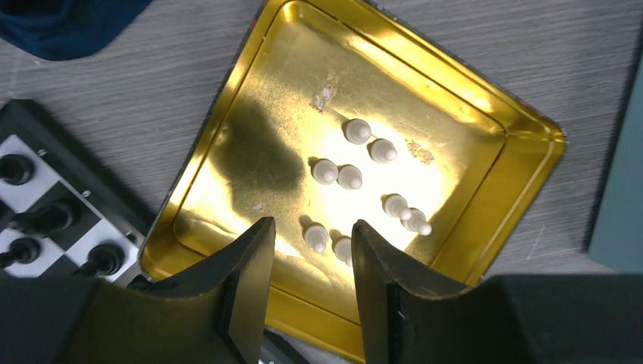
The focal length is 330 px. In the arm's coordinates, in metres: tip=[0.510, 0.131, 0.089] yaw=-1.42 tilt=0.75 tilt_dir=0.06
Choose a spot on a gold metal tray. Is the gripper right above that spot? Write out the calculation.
Gold metal tray: pixel (485, 137)
Where the gripper would land: (304, 200)
Gap right in the picture ~ 0.120 m
Gap up in the picture ~ 0.040 m
Picture right, in the arm's axes = (cos(yaw), sin(yaw)) = (cos(-1.42), sin(-1.42)) = (0.150, -0.989)
Picture up, in the arm's axes = (-sin(yaw), cos(yaw)) = (0.989, 0.150)
Move = gap right * picture right + gap up * picture up = 0.120 * (0.150, -0.989) + 0.040 * (0.989, 0.150) = (0.058, -0.113) m
New position = tip + move = (0.510, 0.131) + (0.058, -0.113) = (0.568, 0.018) m
Length of the move = sqrt(0.058**2 + (-0.113)**2) = 0.127 m
Lined up (within 0.02 m)? 0.127 >= 0.02, so no
